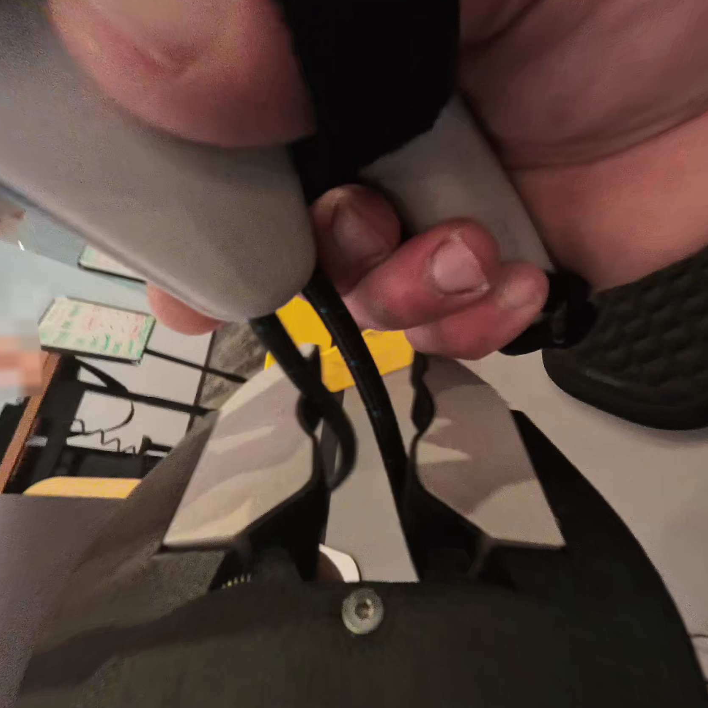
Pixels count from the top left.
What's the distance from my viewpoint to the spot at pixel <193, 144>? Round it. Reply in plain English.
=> Looking through the camera, the spot at pixel <193, 144> is about 5 cm away.
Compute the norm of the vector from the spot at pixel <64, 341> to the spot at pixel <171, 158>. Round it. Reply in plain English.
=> Measured in 3D, the distance from the spot at pixel <64, 341> to the spot at pixel <171, 158> is 153 cm.
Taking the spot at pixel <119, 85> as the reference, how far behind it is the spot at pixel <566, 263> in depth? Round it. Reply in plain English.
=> The depth gap between the spot at pixel <119, 85> and the farther spot at pixel <566, 263> is 5 cm.
